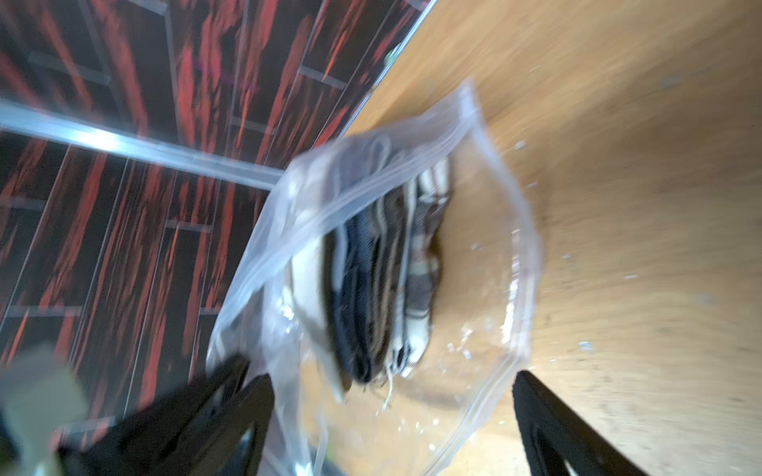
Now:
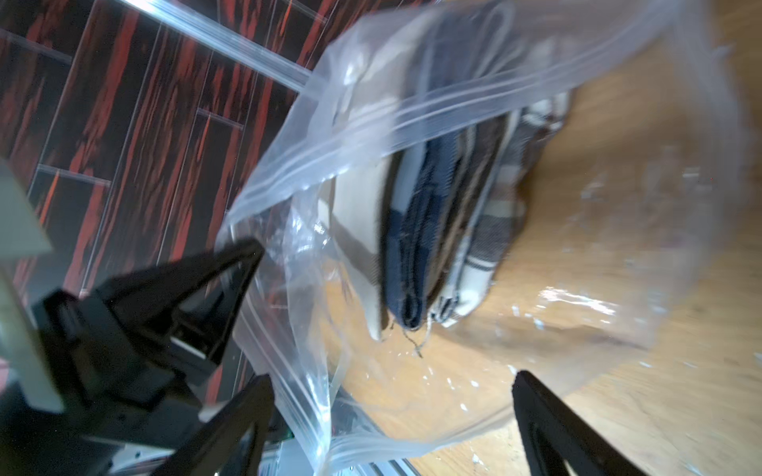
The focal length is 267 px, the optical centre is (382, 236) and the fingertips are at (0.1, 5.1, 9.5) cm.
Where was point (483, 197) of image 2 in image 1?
[404, 262]
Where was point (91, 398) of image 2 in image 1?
out of view
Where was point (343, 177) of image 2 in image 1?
[296, 266]
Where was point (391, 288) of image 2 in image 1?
[343, 353]
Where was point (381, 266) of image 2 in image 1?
[333, 336]
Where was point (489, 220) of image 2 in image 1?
[414, 278]
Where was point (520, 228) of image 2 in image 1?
[438, 279]
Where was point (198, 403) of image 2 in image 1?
out of view
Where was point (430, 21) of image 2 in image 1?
[334, 155]
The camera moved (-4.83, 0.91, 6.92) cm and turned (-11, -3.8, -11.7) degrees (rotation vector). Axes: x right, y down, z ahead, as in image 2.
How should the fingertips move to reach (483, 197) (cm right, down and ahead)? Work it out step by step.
Match in image 1: (404, 262)
Lens distortion: small
Without the rotation = (404, 262) rotated by (11, 3.8, 11.7) degrees = (421, 217)
Parallax in x = 421 − 483 = -62 px
Pixels from centre = 421 − 382 = 39 px
Depth = (focal length × move right − pixels from centre × move ahead) ÷ parallax = (267 × (-4.83) − 39 × 6.92) ÷ (-62) = (-1289.61 − 269.88) ÷ (-62) = -1559.49 ÷ (-62) = 25.2 cm
Right of the camera ≈ 9.5 cm
Down from the camera ≈ -3.4 cm
Offset = (right, down, depth) − fingertips = (9.5, -3.4, 25.2) − (0.1, 5.1, 9.5) = (9.4, -8.5, 15.7) cm
Would the fingertips close on that exact spot? no
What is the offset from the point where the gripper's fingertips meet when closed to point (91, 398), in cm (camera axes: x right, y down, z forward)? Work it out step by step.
Match in image 1: out of view, so can't triangulate
Depth by eye ≈ 11.9 cm
Right of the camera ≈ -13.0 cm
Down from the camera ≈ 6.8 cm
Offset = (right, down, depth) − fingertips = (-13.0, 6.8, 11.9) − (0.1, 5.1, 9.5) = (-13.1, 1.7, 2.4) cm
Would the fingertips close on that exact spot? no
